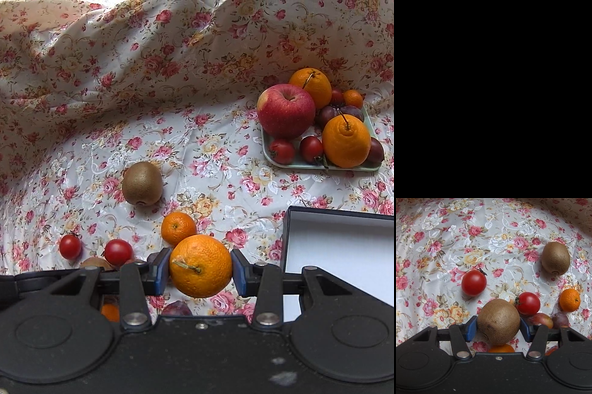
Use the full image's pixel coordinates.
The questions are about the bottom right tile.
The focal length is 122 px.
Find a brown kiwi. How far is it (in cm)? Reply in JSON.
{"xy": [498, 321], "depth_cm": 12.4}
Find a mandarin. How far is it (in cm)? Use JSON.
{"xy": [569, 300], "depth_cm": 18.0}
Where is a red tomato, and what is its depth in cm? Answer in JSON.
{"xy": [528, 303], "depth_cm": 16.8}
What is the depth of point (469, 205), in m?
0.21
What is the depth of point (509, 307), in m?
0.14
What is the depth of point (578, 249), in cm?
23.5
